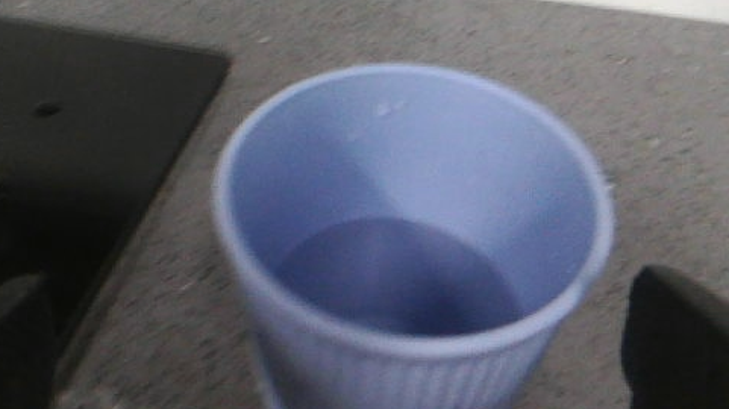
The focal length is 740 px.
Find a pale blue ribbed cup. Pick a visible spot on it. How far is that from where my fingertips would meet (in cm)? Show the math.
Where the fingertips would meet: pixel (352, 325), depth ≈ 11.7 cm
Pale blue ribbed cup: pixel (397, 350), depth ≈ 13.3 cm
Forward = object depth - fingertip depth = 13.3 - 11.7 = 1.6 cm
Right of the fingertips ≈ 0.8 cm
Down from the fingertips ≈ 0.9 cm
Distance = √(forward² + right² + down²) = √(1.6² + 0.8² + 0.9²) = 2.0 cm
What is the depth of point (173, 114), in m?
0.333
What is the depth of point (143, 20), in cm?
40.1
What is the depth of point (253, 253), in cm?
18.2
